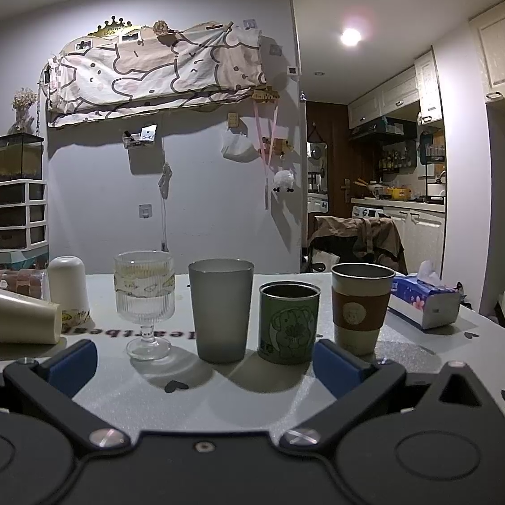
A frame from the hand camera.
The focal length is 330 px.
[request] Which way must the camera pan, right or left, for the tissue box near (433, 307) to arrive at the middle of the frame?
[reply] right
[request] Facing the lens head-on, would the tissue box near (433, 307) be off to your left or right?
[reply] left
